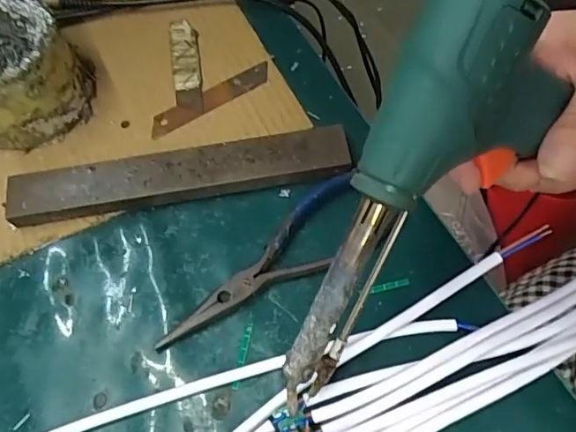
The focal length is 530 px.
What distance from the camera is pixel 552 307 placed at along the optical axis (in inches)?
11.14

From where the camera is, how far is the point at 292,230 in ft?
1.021

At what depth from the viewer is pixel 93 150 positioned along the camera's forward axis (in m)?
0.353

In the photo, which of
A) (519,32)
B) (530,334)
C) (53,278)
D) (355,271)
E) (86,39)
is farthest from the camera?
(86,39)

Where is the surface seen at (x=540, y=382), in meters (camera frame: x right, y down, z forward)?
(0.125, 0.082, 0.260)

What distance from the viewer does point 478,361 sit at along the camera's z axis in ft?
0.860

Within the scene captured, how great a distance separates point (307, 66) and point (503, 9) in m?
0.209

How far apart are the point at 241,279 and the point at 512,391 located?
0.150 m

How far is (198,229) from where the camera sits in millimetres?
322

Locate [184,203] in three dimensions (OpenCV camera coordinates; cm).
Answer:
(-6.5, -0.8, 32.9)

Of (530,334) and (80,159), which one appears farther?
(80,159)

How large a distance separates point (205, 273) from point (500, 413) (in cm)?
17.2

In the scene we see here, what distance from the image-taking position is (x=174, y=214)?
0.326 meters

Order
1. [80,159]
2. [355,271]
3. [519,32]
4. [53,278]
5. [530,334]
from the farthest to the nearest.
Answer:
[80,159] > [53,278] > [530,334] > [355,271] > [519,32]

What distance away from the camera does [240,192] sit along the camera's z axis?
1.080 ft

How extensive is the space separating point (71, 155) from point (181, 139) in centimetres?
7.6

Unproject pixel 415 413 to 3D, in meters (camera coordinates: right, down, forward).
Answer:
(0.061, 0.096, 0.254)

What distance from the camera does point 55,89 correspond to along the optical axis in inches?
13.11

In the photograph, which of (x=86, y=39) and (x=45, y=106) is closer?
(x=45, y=106)

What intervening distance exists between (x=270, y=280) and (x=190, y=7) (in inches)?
9.26

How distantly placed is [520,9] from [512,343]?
166 millimetres

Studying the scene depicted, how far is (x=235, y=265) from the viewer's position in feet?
1.012

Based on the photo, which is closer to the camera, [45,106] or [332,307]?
[332,307]
